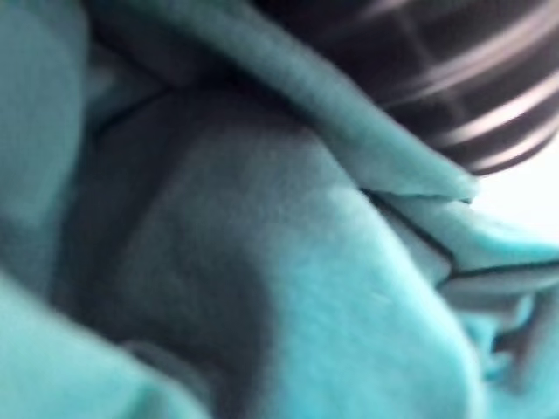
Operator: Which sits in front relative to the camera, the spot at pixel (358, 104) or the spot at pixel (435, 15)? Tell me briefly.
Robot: The closer one is the spot at pixel (358, 104).
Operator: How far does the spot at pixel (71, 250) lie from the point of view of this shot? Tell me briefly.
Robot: It's roughly 64 mm from the lens.
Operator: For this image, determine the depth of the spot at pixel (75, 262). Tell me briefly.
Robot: 63 mm from the camera.
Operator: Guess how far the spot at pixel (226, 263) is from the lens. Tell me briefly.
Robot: Estimated at 78 mm.
